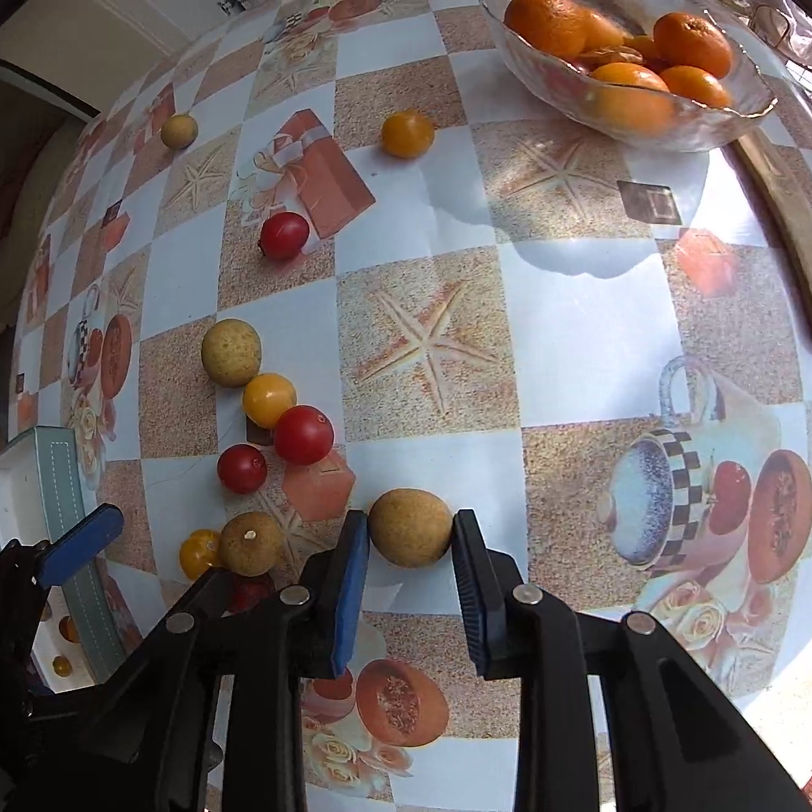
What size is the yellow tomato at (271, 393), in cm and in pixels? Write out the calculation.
Physical size ≈ 2.0 cm
Edge pixels: (249, 417), (286, 378)
Apparent size = √((286 − 249)² + (417 − 378)²) = 54 px
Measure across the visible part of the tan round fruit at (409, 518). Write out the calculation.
Physical size ≈ 2.4 cm
Edge pixels: (405, 566), (413, 489)
Apparent size = √((413 − 405)² + (566 − 489)²) = 77 px
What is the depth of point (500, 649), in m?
0.07
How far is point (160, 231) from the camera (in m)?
0.18
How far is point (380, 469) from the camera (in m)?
0.14
